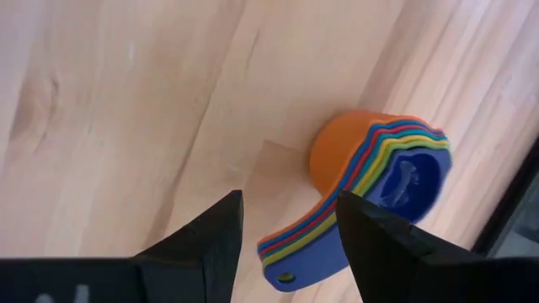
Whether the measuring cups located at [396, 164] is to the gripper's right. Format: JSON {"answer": true}
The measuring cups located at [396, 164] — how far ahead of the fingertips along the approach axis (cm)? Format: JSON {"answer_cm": 5.5}
